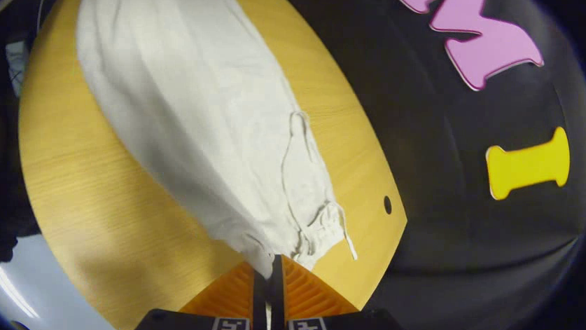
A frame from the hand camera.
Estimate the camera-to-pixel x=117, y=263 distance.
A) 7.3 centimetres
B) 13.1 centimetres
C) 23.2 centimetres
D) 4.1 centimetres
B)
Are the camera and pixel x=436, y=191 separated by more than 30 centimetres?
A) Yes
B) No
A)
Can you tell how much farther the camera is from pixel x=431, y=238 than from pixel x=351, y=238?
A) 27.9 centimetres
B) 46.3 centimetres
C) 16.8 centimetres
A)
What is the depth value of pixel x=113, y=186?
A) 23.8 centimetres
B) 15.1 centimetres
B)
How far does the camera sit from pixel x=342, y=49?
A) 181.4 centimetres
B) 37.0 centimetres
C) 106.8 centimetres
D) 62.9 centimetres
D)
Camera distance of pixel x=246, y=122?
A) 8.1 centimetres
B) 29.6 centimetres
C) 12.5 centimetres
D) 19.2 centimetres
B)
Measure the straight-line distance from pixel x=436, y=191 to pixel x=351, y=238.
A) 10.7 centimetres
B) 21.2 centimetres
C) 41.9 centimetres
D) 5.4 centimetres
C)
